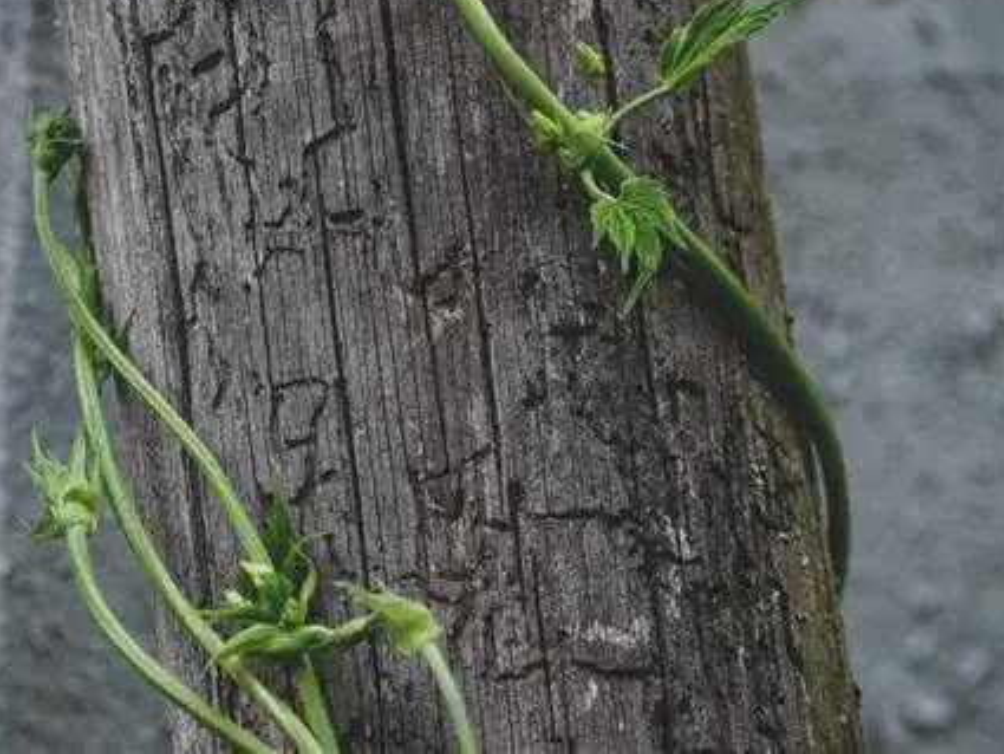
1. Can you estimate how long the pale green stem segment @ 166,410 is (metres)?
0.096 metres
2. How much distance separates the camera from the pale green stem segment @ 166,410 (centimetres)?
72.1 centimetres
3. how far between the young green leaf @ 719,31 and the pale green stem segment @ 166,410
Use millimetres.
146 millimetres
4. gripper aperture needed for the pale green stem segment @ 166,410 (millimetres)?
3 millimetres
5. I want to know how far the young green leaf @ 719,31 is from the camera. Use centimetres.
69.8 centimetres
